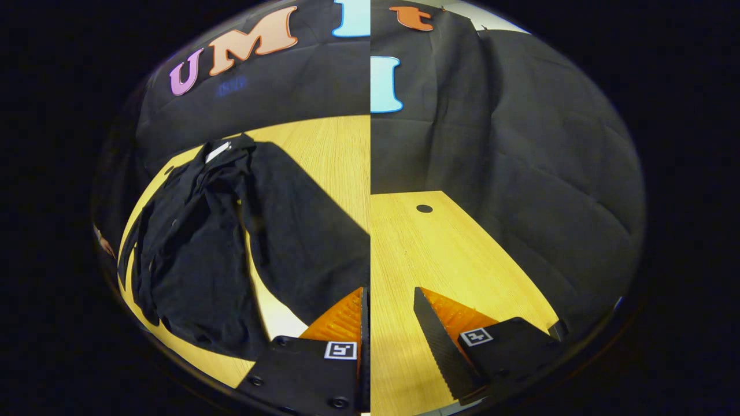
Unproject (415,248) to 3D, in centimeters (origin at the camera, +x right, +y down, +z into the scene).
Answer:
(11.2, 5.5, 41.2)

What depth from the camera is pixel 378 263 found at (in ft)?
1.227

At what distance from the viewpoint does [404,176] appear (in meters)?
0.752

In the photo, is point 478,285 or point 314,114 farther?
point 314,114

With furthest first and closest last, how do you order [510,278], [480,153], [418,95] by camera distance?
[480,153] > [418,95] > [510,278]

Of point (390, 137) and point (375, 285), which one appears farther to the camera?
point (390, 137)

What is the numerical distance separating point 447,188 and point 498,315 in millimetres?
698

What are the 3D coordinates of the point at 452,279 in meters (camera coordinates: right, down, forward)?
(0.165, 0.115, 0.324)

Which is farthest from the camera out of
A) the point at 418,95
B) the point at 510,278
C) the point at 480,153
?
the point at 480,153

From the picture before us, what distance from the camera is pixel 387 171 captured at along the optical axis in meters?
0.734

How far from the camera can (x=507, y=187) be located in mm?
696

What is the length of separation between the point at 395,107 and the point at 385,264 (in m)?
0.637

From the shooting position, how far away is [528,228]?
2.078 feet

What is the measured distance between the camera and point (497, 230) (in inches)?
32.10

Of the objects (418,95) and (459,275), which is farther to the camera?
(418,95)

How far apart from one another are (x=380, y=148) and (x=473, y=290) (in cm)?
63.0

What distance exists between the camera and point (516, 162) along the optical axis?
0.602 meters

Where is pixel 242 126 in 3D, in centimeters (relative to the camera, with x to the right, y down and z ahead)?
(-51.5, -47.2, 56.7)

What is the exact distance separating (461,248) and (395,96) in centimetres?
64.7

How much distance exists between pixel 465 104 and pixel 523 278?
78.0 cm

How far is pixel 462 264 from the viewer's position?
1.164 ft

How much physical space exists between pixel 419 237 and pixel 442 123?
568 mm

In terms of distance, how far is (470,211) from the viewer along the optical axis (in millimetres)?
900
